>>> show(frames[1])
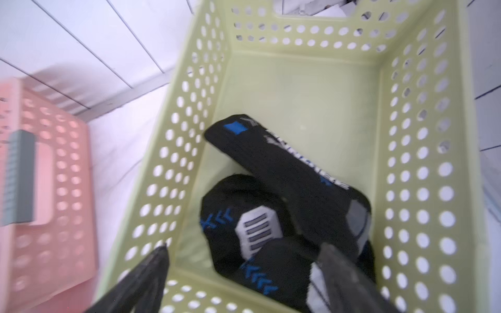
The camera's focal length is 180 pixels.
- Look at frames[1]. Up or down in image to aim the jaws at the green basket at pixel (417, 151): Up
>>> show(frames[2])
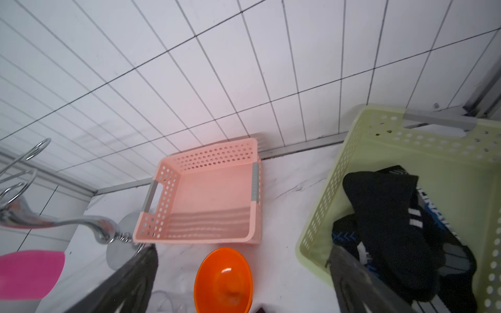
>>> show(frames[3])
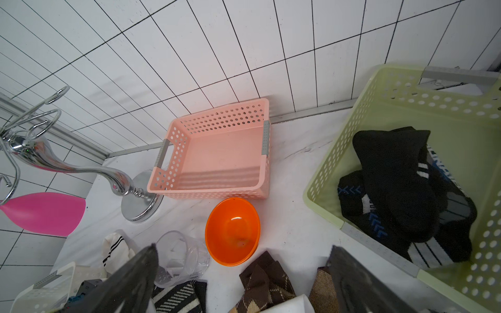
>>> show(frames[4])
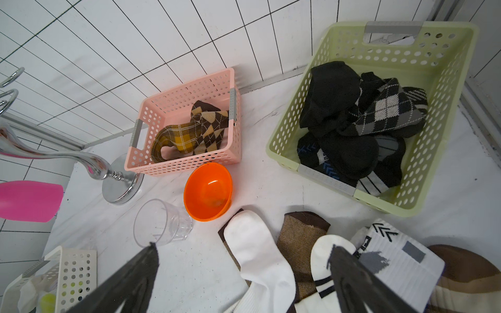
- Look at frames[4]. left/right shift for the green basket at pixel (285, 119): Right: 3 inches
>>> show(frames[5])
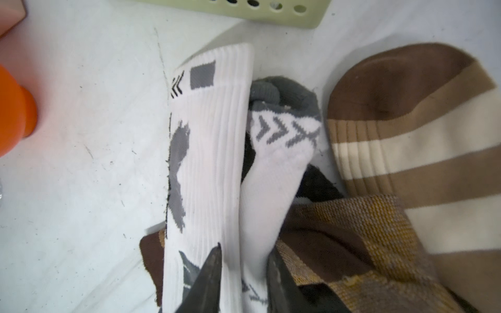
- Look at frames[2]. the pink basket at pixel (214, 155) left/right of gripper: Left
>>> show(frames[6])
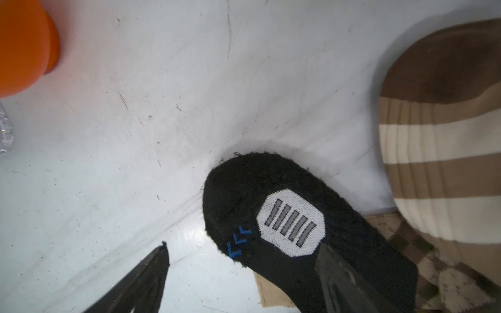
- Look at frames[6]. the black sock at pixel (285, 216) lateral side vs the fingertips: Right
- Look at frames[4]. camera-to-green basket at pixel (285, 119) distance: 13 inches
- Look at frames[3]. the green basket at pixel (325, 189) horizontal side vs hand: Right
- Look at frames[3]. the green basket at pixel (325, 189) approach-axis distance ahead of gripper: 8 inches
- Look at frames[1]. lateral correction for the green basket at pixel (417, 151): Right
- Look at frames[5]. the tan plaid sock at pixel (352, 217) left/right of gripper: Right
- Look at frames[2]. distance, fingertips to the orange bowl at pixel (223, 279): 12 inches
